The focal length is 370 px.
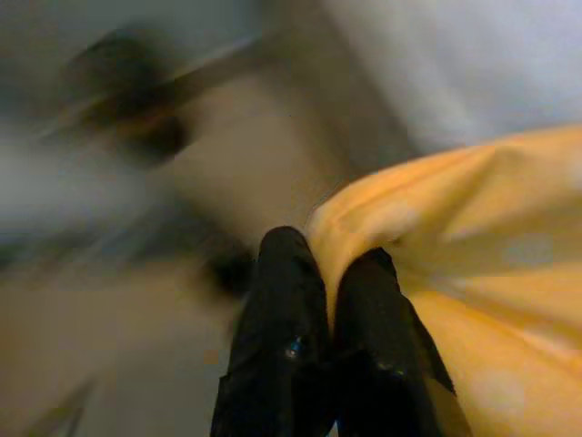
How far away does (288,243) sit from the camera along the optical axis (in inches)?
2.88

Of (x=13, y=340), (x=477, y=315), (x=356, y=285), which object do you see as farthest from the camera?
(x=13, y=340)

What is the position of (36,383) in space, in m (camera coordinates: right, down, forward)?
(-0.573, 0.380, 0.826)

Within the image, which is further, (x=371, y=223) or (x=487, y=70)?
(x=487, y=70)

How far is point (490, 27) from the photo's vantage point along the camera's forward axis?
234 mm

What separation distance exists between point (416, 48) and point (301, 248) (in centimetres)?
26.7

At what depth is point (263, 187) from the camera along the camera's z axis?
83.6 cm

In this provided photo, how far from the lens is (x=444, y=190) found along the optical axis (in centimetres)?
7.5

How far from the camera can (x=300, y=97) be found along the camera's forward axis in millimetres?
859

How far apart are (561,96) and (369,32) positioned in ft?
0.628

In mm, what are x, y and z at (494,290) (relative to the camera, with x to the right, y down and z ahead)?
(49, 19, 90)

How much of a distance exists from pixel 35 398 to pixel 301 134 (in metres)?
0.845

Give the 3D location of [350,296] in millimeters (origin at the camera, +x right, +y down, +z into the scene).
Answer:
(11, 15, 67)

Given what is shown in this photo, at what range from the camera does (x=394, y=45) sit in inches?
11.96

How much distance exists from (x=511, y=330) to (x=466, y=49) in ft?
0.721

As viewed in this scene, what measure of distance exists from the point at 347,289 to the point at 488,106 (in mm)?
218

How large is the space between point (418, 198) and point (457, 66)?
22.0cm

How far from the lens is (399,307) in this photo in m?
0.064

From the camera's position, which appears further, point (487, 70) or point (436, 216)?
point (487, 70)

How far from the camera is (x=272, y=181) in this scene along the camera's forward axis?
840 millimetres

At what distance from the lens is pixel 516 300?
89 millimetres

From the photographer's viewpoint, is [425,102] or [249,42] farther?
[249,42]

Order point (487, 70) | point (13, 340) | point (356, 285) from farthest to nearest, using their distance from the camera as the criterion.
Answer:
point (13, 340)
point (487, 70)
point (356, 285)
